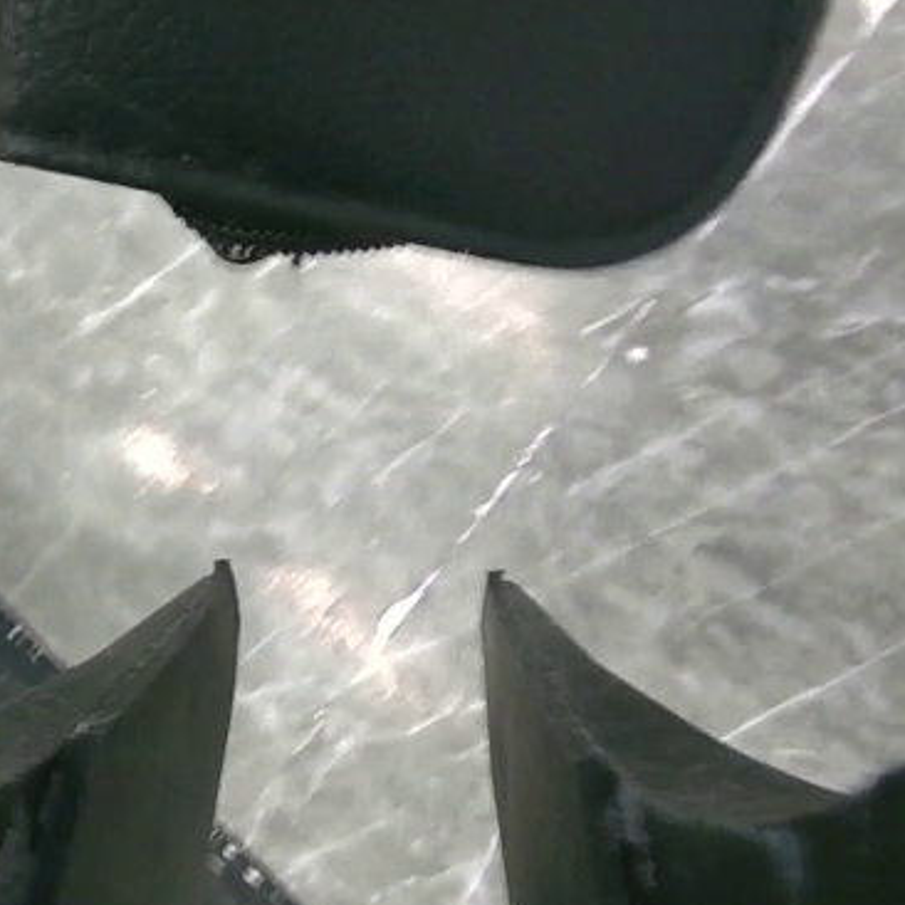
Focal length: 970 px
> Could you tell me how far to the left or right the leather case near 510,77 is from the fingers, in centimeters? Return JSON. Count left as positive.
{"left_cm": -1.8}
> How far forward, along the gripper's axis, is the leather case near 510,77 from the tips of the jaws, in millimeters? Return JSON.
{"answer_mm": 14}
